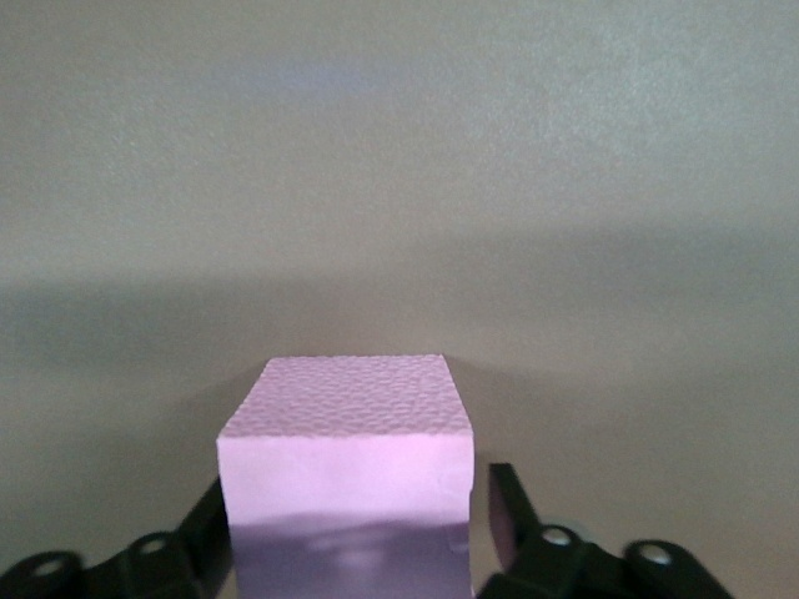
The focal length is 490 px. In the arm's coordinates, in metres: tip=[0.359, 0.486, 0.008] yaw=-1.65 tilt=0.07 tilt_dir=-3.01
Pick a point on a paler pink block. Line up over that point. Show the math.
Paler pink block: at (348, 481)
Going straight down, the gripper lands at: (370, 477)
Error right in the image ≈ -0.002 m
Error up in the image ≈ 0.030 m
Image right, in the arm's axes = (cos(yaw), sin(yaw)) = (cos(-1.65), sin(-1.65)) = (-0.079, -0.997)
Image up, in the arm's axes = (-sin(yaw), cos(yaw)) = (0.997, -0.079)
Move = error right × image right + error up × image up = -0.002 × (-0.079, -0.997) + 0.030 × (0.997, -0.079) = (0.030, 0.000) m
New position = tip + move = (0.359, 0.486) + (0.030, 0.000) = (0.389, 0.486) m
Distance to move = √(0.030² + 0.000²) = 0.030 m
Already lined up (within 0.02 m)? 0.030 ≥ 0.02, so no
